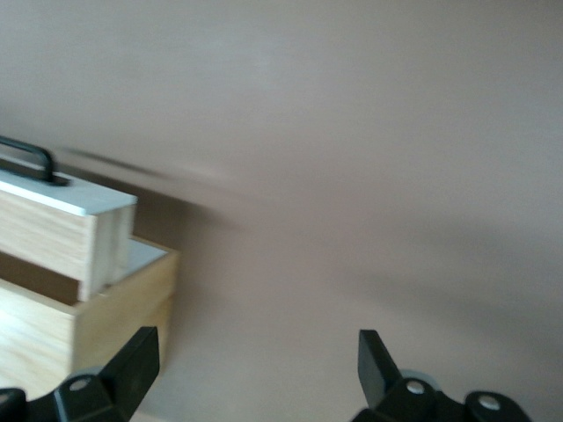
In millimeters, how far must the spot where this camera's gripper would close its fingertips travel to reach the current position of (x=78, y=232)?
274

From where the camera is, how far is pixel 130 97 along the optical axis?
0.496 metres

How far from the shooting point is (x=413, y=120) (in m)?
0.409

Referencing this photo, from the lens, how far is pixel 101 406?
9.5 cm

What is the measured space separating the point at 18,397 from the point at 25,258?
34.5 centimetres

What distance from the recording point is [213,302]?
21.33 inches

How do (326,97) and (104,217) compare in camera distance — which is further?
(326,97)

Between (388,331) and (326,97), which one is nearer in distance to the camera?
(326,97)

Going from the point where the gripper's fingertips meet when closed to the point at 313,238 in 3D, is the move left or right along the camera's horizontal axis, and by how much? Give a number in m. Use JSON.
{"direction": "right", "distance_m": 0.052}

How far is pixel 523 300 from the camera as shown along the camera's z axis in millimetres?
425

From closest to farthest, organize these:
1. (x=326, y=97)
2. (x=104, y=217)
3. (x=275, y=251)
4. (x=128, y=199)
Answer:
1. (x=104, y=217)
2. (x=128, y=199)
3. (x=326, y=97)
4. (x=275, y=251)

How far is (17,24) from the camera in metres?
0.518

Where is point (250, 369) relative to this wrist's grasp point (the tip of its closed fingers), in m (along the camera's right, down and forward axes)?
(-0.044, 0.198, 0.390)

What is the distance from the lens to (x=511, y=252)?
0.416 metres

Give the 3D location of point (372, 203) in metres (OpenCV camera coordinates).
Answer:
(0.116, -0.012, 0.444)

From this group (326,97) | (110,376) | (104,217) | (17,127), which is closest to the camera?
(110,376)

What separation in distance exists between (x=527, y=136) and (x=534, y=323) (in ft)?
0.776

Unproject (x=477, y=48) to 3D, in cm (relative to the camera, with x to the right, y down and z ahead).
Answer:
(21.6, -18.3, 37.6)

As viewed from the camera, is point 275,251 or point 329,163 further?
point 275,251

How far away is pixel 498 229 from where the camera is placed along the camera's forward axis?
41.4 centimetres

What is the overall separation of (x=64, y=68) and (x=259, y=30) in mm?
315

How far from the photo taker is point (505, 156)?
0.394 m

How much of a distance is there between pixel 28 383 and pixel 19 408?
371mm

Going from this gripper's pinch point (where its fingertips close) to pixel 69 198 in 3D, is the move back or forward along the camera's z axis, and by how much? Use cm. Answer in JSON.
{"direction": "forward", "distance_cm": 18.2}

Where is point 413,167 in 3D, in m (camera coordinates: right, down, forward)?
(0.162, -0.056, 0.421)

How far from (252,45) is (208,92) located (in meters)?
0.085

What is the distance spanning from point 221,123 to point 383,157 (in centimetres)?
22.2
